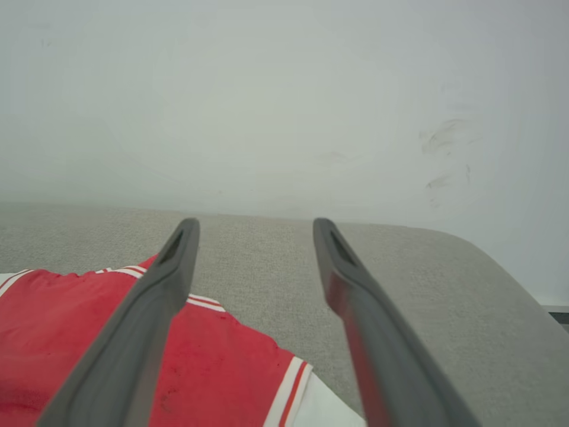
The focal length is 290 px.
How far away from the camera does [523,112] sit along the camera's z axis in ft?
1.740

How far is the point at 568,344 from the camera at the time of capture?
0.292m

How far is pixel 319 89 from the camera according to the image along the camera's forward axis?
51.2cm

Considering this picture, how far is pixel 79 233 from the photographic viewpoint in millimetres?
360

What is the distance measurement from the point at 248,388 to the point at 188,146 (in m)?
0.469

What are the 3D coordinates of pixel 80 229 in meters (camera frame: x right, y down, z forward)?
(-0.281, 0.023, 0.369)

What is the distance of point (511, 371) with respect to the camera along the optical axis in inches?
10.00

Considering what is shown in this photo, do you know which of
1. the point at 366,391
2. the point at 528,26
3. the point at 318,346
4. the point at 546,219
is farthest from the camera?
the point at 546,219

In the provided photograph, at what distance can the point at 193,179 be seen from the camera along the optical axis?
0.583m

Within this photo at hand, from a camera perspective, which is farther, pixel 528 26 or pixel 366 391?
pixel 528 26

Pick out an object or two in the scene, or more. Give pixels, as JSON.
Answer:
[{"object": "garment", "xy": [24, 337]}]

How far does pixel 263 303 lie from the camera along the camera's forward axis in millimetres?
282

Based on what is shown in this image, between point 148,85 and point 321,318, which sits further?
point 148,85

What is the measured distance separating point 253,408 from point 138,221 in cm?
32.1

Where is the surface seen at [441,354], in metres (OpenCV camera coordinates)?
(0.135, 0.122, 0.260)

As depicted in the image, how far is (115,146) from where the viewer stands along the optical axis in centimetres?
54.9

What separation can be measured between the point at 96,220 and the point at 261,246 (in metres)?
0.249

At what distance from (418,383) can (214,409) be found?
0.518 feet
